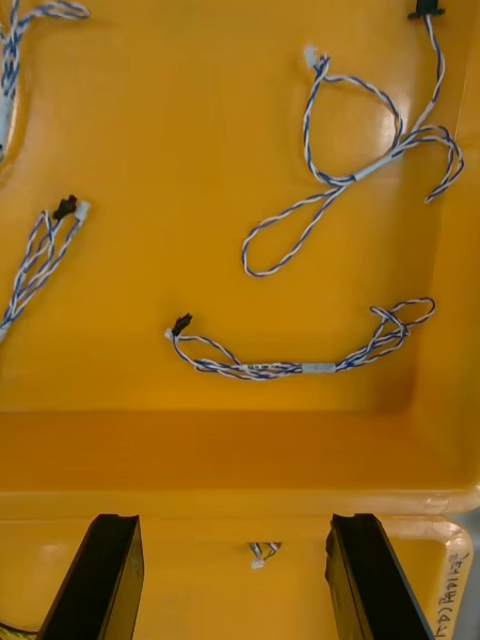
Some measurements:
Operator: Guess how far point (368, 261) is from the lens. In millimeters, please.
Robot: Maybe 229 mm.
Operator: At what distance from the camera does point (201, 155) appear in millimeters?
Robot: 207 mm from the camera.
Operator: dist point (137, 164) to point (212, 495) in millimeters?
Robot: About 162 mm apart.
Operator: I want to know how far point (293, 27) is from point (201, 155). In millimeters, please.
Robot: Around 71 mm, point to point.
Operator: What is the depth value of point (450, 150) in millimeters?
Robot: Roughly 210 mm from the viewpoint.
